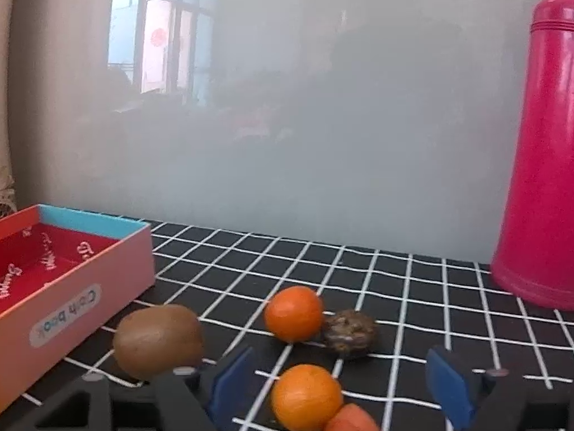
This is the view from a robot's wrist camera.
What's the actual width across the dark fruit at (349,333)? (Unit: cm)
4.0
